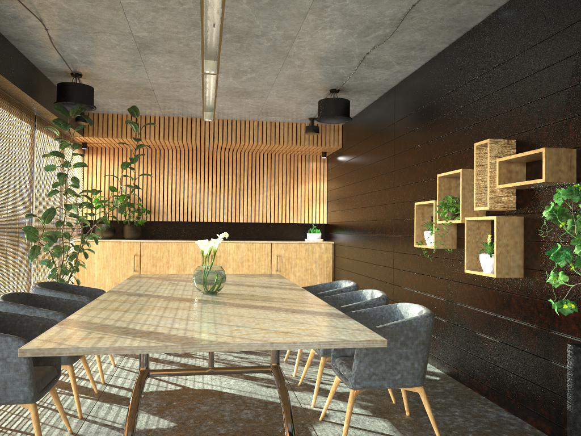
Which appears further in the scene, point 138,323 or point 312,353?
point 312,353

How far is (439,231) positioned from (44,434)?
387 centimetres

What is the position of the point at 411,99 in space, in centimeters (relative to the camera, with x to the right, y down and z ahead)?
(152, -149, 632)

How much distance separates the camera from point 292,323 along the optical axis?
121 inches

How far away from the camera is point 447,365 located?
5.29m

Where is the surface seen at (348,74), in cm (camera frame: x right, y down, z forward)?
(73, -183, 641)

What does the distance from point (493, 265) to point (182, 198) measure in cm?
711

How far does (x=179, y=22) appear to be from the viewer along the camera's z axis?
4884mm

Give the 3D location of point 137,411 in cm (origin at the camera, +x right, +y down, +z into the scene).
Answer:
(-86, 109, 283)

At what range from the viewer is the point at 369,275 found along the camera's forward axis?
7.84 m

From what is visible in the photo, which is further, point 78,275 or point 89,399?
point 78,275

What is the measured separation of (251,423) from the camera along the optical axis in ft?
12.8

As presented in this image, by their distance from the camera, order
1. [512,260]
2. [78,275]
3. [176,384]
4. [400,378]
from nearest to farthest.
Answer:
[400,378] < [512,260] < [176,384] < [78,275]

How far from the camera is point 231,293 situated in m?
4.47

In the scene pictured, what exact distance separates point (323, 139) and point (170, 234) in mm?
3641

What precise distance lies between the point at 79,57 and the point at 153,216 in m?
4.51

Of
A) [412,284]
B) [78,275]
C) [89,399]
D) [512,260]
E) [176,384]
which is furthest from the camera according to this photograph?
[78,275]

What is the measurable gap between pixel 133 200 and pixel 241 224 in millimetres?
2215

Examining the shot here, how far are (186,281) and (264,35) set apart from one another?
2707 mm

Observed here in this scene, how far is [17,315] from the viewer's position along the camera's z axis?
11.8 ft

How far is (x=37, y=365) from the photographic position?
3596mm

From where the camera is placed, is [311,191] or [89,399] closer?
[89,399]

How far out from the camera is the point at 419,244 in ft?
16.0
